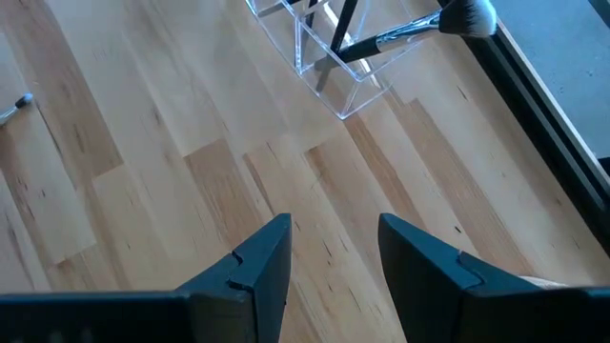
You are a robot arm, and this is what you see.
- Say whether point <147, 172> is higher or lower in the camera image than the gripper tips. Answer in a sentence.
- In the camera image, point <147, 172> appears higher than the gripper tips.
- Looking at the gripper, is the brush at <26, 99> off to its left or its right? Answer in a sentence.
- It's left for the brush at <26, 99>.
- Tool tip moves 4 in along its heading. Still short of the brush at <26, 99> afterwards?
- yes
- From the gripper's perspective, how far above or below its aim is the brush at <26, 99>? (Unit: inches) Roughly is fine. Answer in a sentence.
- You need 1 in up.
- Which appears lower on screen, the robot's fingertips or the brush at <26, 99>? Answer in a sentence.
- In the picture, the robot's fingertips appear lower than the brush at <26, 99>.
